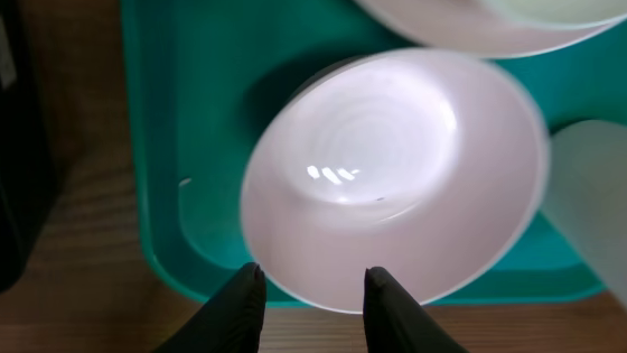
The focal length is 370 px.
Query: If this photo were cropped to just its right half, would most of the white cup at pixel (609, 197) survive the crop?
Result: yes
Query: If the gripper moved a little to the right in this view, would it get closer to the white cup?
Result: yes
